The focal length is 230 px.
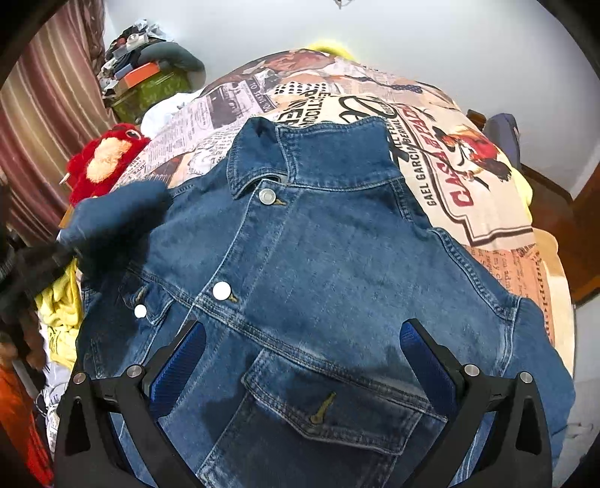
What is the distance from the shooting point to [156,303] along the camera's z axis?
0.205m

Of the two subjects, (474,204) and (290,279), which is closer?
(290,279)

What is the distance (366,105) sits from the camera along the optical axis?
299mm

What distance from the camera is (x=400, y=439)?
112 mm

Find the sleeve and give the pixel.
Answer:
(113, 218)

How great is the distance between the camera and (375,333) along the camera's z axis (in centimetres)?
16.4

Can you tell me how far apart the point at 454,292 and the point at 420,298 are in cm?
3.7

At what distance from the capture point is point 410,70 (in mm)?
878

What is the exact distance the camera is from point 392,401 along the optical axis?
132 millimetres

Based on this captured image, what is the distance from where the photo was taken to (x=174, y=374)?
0.237 ft

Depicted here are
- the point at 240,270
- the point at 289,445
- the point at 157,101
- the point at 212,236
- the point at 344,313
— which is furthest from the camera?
the point at 157,101

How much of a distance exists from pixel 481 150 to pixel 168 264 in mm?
507

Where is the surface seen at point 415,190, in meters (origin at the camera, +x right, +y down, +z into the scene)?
(0.133, -0.074, 0.242)

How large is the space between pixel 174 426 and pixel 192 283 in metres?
0.136

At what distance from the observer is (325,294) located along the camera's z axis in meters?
0.184

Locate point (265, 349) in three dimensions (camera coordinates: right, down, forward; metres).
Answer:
(-0.029, 0.075, 0.168)

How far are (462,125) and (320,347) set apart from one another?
48.1 cm

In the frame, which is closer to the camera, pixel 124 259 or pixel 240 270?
pixel 240 270
